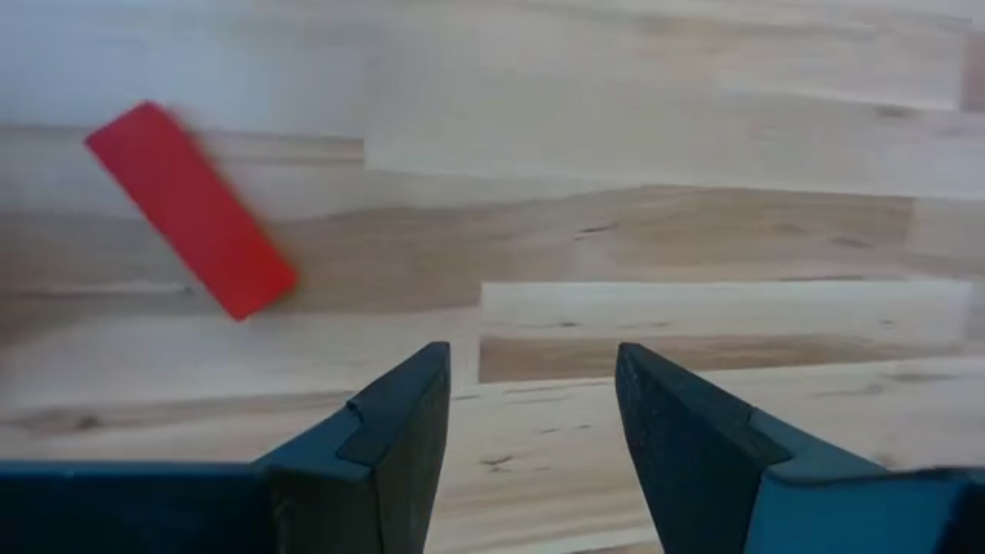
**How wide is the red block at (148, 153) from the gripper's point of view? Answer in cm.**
2.6 cm.

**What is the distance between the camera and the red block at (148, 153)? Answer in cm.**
16.1 cm.

